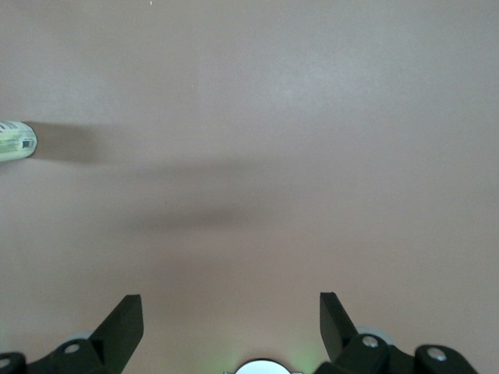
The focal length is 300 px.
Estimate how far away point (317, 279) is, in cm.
64.3
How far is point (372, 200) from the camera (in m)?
0.60
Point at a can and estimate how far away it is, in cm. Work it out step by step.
Position in the image: (16, 139)
Edges: (18, 121), (18, 159)
Size in the image = 159 - 121 = 38 px
Physical size ≈ 7.1 cm
Distance = focal length * physical size / size in the image = 300 * 7.1 / 38 = 56.1 cm
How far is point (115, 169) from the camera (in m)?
0.61
